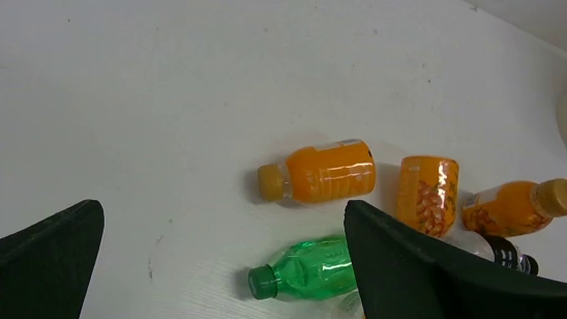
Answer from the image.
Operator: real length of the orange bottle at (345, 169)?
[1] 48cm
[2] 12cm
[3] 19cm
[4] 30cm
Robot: [2]
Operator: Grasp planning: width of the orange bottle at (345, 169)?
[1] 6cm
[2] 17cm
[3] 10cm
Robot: [1]
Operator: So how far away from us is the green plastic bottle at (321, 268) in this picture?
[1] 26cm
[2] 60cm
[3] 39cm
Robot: [3]
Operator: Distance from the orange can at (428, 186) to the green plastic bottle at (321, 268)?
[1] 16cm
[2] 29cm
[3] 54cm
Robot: [1]
